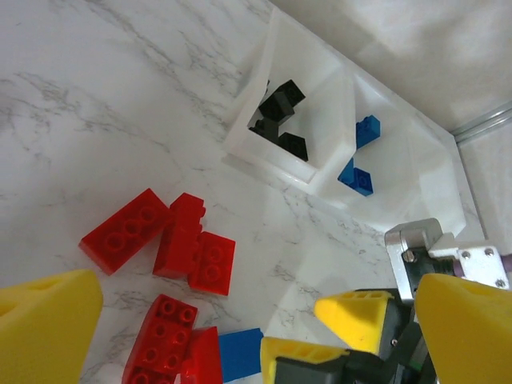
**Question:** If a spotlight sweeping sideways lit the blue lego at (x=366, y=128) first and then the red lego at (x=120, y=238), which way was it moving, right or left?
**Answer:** left

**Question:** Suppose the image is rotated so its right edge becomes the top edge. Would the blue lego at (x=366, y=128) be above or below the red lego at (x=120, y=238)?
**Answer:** above

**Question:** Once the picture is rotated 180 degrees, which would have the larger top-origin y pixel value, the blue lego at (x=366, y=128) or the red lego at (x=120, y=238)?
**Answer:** the blue lego

